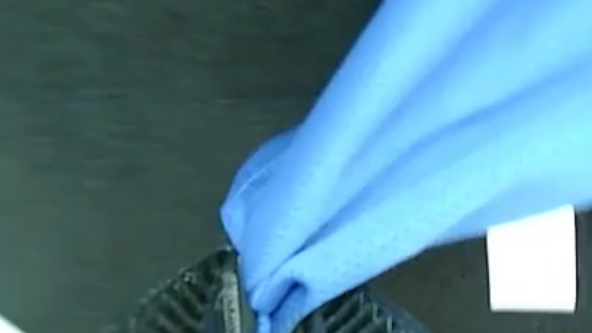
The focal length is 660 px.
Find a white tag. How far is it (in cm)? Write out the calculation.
Pixel: (531, 261)
Opposite edges: (488, 262), (576, 260)
Apparent size = √((576 - 488)² + (262 - 260)²) = 88 px
Real size ≈ 2.2 cm
Distance from the camera = focal length × real size / apparent size = 660 × 2.2 / 88 = 16.5 cm
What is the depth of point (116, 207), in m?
0.169
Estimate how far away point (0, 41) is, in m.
0.148
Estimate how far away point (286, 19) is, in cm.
14.6
